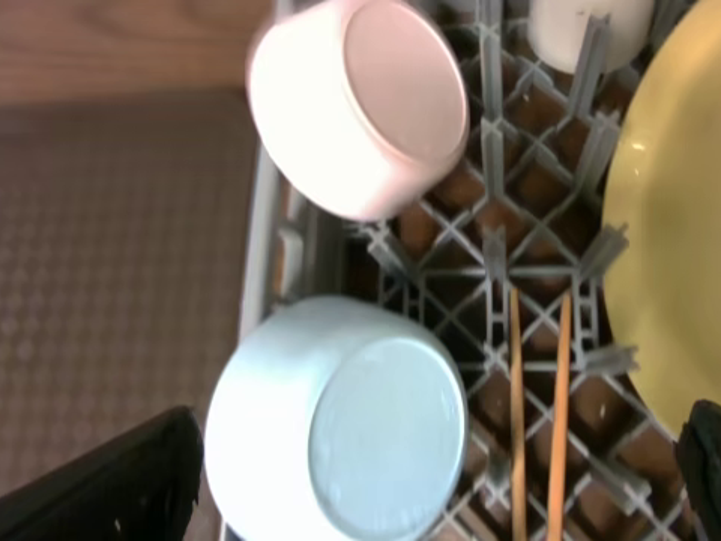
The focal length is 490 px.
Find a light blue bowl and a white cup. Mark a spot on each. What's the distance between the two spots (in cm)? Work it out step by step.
Light blue bowl: at (340, 421), depth ≈ 18.6 cm
White cup: at (559, 33), depth ≈ 29.0 cm
Offset across the image ≈ 22.8 cm
Depth offset = 29.0 - 18.6 = 10.4 cm
Distance = √(offset across the image² + depth offset²) = √(22.8² + 10.4²) = 25.1 cm
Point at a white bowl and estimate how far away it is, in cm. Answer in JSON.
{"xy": [364, 96], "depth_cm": 21.7}
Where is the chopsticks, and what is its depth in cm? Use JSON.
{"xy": [561, 409], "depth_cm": 25.7}
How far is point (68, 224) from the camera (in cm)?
35.7
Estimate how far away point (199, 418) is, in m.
0.307
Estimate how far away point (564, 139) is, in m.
0.313
